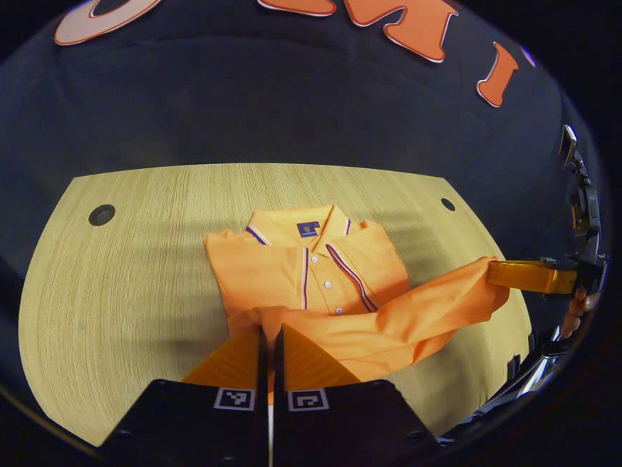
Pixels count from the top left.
Depth-wise, how much farther is the spot at (115, 172) than the spot at (157, 100)? Report lengths in millimetres. Reply in plain English.
by 108 millimetres
Roughly how far is the spot at (115, 172) from the pale wood-grain table at (127, 284) in the actual scene? Report lengths in millimetres. Reply in plain English.
I get 322 millimetres.
Estimate the camera's range to the pale wood-grain table at (127, 284). Report lengths in millimetres. Reply in plain English.
235 millimetres or so.
Please report how much more distance separates the camera from the spot at (399, 150) than from the spot at (139, 351). Report lengths in millimetres. Reply in plain English.
by 341 millimetres
Could you estimate how far the spot at (390, 112) is from the camera? Report lengths in millimetres. Reply in plain English.
407 millimetres or so.
